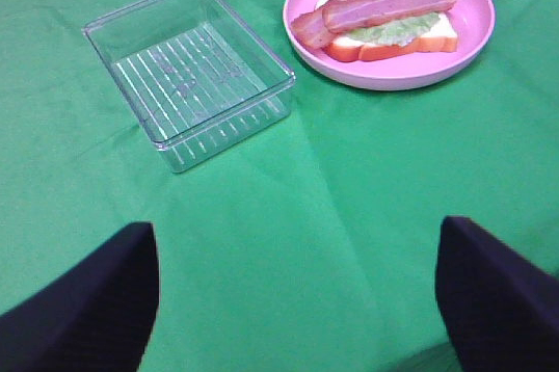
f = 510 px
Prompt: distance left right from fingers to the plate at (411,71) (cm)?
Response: right: 11.9

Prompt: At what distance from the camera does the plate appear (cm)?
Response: 49.9

